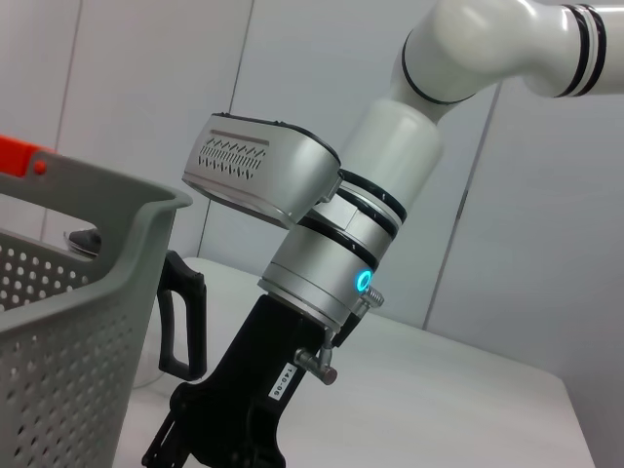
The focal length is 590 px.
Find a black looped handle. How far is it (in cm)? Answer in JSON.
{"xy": [178, 278], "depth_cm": 48.8}
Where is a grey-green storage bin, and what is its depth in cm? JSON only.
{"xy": [74, 312], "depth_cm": 26.3}
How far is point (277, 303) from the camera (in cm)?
34.5
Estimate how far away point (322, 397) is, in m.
0.589
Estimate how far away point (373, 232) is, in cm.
35.3
